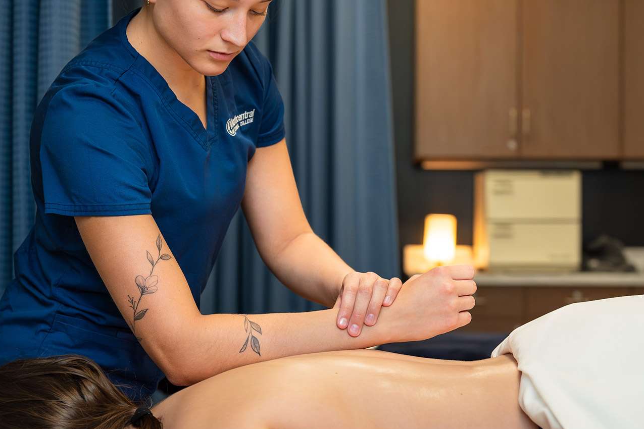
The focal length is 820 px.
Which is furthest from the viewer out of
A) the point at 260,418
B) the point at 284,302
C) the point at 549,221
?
the point at 549,221

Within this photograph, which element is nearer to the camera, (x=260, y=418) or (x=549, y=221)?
(x=260, y=418)

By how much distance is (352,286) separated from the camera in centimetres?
124

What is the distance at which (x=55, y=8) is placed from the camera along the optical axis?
1872mm

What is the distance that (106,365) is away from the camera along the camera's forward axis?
4.48 ft

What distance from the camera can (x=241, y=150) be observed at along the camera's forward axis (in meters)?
1.47

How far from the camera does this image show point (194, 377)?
1224mm

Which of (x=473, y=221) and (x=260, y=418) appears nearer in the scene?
(x=260, y=418)

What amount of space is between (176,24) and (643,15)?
123 inches

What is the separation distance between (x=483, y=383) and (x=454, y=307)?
0.12 m

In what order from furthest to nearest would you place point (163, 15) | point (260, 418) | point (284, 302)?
point (284, 302) → point (163, 15) → point (260, 418)

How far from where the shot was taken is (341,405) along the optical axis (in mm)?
1142

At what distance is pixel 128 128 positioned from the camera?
1239mm

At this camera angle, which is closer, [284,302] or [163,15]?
[163,15]

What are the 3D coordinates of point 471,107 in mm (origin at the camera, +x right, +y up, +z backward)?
(698, 500, -3808)

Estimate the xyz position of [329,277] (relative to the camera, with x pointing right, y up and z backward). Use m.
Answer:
(0.01, -0.12, -1.49)

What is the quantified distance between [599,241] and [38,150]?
3.21 metres

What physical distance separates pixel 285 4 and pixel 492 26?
135cm

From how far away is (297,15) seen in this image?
2.83 meters

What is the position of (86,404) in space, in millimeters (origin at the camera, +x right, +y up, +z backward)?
(-333, -268, -1167)

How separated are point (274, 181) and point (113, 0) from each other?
110cm

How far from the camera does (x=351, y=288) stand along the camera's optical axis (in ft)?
4.07

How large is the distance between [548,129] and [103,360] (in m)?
2.90
